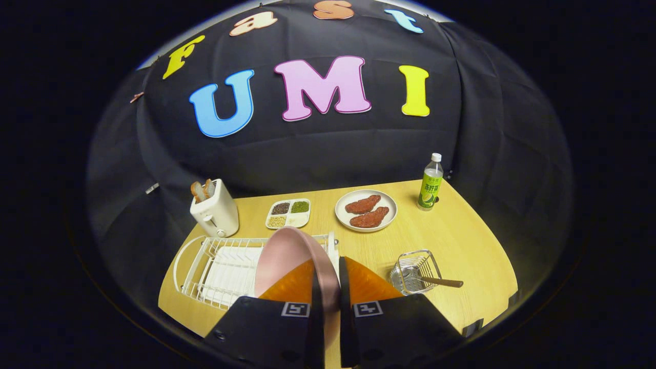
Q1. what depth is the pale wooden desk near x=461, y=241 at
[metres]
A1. 0.361 m.

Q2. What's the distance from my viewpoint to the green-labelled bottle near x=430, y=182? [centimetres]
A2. 43.7 cm.

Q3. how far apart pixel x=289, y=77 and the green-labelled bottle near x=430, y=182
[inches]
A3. 24.5 in.

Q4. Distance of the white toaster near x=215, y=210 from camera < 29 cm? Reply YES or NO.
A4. NO.

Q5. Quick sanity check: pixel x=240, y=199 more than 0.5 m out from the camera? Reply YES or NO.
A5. YES.

